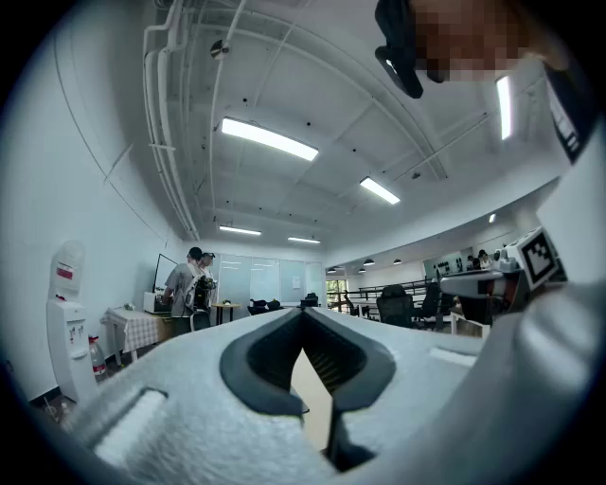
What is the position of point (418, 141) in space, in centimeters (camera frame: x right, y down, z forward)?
(214.9, -180.1, 188.0)

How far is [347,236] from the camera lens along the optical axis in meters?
5.346

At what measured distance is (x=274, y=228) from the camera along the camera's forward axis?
18.125 feet

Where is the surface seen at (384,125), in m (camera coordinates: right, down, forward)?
(1.415, -1.951, 1.857)

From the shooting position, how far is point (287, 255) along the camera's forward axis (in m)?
5.660

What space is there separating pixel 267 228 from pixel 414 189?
5096 millimetres

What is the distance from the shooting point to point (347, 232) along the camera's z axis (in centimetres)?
538.0

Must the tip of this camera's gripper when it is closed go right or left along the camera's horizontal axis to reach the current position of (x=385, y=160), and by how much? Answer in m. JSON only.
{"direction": "right", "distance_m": 1.808}

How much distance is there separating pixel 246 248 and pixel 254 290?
149.2 cm

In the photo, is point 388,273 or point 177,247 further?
point 388,273

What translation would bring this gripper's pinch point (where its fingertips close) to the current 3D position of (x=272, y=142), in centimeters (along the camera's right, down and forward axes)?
(-35.5, -117.5, 134.5)

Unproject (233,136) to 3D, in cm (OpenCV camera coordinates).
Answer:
(-123.8, -184.4, 210.2)

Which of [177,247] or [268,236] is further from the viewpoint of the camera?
[268,236]

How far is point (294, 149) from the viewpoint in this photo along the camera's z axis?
5.135 ft

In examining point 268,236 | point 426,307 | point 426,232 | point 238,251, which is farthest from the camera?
point 268,236

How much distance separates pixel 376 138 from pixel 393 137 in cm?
33.4

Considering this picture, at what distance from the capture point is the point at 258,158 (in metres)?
2.670

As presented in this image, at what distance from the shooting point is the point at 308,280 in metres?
5.770

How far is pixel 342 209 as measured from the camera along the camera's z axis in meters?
4.659

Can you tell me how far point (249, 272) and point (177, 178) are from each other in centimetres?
369.1

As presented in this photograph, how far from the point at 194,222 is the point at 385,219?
608.7cm

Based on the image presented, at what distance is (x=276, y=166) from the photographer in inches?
114.43

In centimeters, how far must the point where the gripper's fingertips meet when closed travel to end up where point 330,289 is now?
586.6

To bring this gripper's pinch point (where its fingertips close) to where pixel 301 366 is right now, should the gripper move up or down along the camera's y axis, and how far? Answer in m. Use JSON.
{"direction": "down", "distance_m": 0.693}

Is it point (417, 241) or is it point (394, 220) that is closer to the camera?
point (417, 241)

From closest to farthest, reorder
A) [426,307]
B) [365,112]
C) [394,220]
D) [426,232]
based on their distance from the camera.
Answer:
[365,112] → [426,307] → [426,232] → [394,220]

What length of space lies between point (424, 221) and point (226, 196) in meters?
5.438
